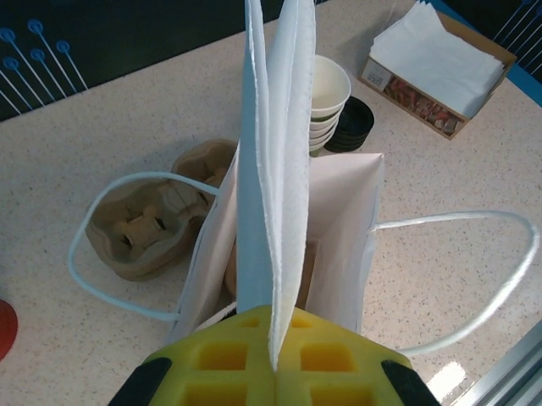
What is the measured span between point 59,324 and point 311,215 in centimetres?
34.5

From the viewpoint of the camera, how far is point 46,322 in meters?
0.411

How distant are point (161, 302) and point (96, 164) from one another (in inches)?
9.50

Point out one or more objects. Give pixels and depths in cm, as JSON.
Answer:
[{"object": "white tissue sheet", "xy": [274, 169], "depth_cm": 7.6}]

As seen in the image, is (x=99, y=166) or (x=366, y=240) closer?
(x=366, y=240)

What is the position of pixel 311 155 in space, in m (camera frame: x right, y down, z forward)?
(0.055, -0.065, 0.451)

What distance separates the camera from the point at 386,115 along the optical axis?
0.601 meters

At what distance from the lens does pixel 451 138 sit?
58.4 centimetres

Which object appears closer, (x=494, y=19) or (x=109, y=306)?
(x=109, y=306)

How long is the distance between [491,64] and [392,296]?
50.1cm

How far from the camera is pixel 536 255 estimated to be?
0.507 m

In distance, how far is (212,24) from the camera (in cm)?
61.0

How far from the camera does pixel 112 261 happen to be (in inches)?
13.92

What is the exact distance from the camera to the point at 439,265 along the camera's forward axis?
0.487 m

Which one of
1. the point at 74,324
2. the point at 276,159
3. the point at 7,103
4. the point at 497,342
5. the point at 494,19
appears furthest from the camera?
the point at 494,19

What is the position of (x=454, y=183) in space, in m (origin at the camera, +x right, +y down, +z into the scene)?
(0.308, -0.031, 0.550)

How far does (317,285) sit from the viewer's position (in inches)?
14.42

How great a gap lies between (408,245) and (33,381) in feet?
1.708
